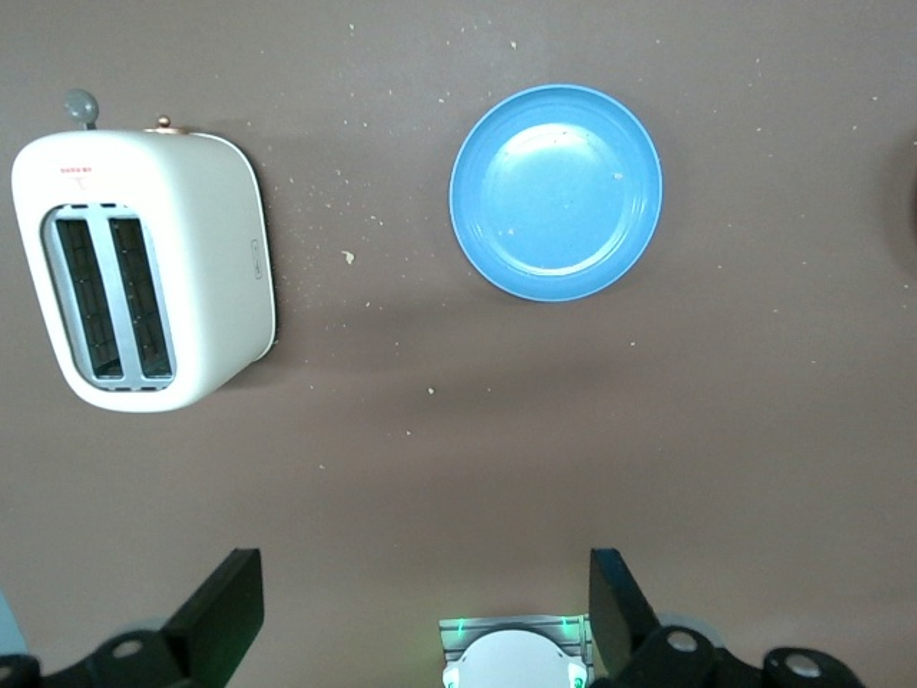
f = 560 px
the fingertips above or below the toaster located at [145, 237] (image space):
below
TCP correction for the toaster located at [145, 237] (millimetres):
227 left and 124 up
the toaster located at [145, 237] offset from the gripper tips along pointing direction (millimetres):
258
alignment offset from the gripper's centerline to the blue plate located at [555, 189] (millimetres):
98 right and 183 up
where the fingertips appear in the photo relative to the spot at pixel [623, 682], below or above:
above
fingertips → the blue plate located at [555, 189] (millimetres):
439
